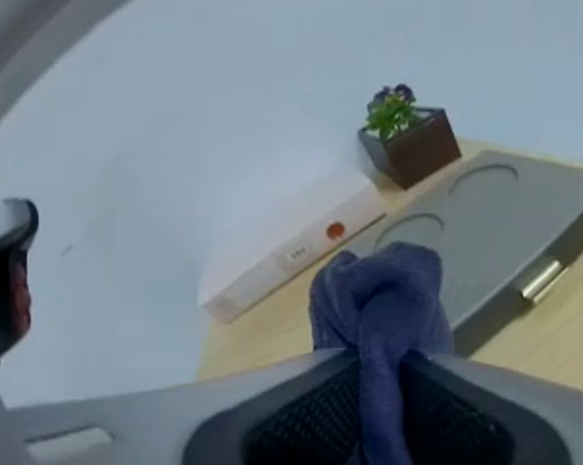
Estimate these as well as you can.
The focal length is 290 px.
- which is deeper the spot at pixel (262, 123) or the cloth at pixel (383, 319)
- That's the spot at pixel (262, 123).
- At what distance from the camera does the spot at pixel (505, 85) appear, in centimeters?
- That's 55.8 cm.
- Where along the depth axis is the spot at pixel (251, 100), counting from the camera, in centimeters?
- Looks like 57.1 cm.
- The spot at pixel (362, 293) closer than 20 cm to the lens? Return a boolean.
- true
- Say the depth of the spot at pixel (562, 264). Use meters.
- The depth is 0.159 m.
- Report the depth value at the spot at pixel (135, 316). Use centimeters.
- I'd estimate 72.6 cm.
